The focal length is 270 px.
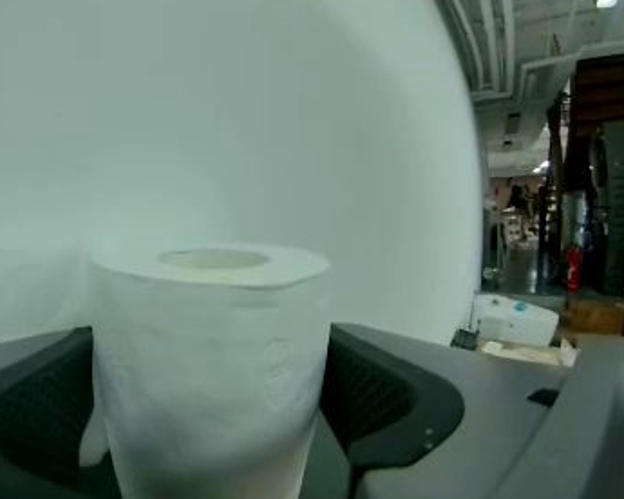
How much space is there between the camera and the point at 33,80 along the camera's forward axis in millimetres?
53

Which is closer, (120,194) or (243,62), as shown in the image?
(120,194)

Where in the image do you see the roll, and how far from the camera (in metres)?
[210, 395], 0.070 metres

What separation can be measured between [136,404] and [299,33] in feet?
0.85

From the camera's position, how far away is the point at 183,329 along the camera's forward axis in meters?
0.06

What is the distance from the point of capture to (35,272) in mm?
66

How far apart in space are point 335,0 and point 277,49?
0.15 metres

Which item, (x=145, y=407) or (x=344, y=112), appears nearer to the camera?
(x=145, y=407)

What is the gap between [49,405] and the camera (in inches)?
1.98

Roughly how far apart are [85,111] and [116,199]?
0.04 metres

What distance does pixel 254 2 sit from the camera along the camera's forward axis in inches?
5.71

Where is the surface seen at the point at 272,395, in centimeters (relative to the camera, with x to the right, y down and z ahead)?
(-1.0, 4.4, 8.1)

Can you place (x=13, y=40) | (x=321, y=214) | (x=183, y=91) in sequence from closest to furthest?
(x=13, y=40), (x=183, y=91), (x=321, y=214)

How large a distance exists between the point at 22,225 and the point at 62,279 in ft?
0.09

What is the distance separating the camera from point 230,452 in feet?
0.27

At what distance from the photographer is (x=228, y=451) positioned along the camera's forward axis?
0.08m

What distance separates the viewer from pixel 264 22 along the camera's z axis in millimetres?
155

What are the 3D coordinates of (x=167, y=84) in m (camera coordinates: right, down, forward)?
(-0.065, -0.080, 0.103)
